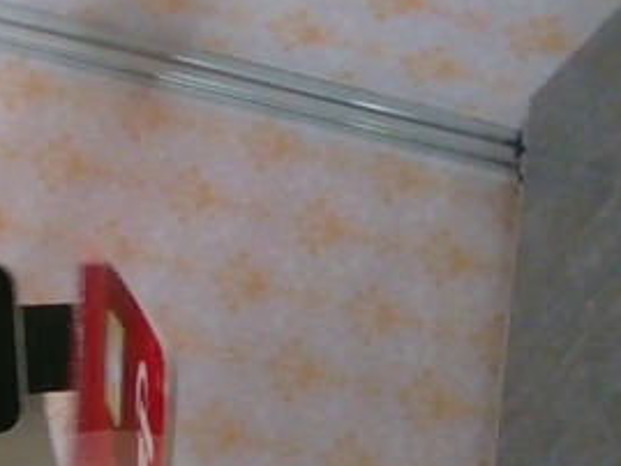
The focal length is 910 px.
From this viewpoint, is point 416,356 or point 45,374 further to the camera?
point 416,356

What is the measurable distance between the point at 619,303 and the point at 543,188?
0.186m

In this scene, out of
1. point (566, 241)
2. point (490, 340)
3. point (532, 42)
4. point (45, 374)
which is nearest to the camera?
point (45, 374)

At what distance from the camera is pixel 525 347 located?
2.453 feet

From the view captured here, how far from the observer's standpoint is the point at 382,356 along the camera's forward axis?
0.840 m

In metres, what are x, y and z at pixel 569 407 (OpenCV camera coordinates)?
(0.177, 0.122, 0.655)

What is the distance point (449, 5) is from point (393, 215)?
0.667 ft

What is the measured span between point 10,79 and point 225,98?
8.10 inches

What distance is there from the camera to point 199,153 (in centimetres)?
86.8

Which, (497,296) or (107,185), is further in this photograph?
(497,296)

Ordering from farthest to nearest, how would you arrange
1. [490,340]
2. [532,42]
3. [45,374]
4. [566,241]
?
[490,340], [532,42], [566,241], [45,374]

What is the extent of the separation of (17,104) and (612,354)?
1.820 ft

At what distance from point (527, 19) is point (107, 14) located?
0.366 metres

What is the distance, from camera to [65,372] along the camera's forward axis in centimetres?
21.2

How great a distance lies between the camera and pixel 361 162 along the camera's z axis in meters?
0.910

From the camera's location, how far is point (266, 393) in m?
0.798

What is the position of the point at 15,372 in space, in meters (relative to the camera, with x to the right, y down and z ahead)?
(-0.070, 0.033, 0.205)

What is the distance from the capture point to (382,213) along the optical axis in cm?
89.5

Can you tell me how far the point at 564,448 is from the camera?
2.117ft

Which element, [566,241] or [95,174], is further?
[95,174]

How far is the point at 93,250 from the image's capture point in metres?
0.804

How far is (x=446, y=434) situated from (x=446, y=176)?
10.06 inches

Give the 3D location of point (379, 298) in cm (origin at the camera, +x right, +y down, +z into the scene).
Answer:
(6.2, 6.2, 86.1)
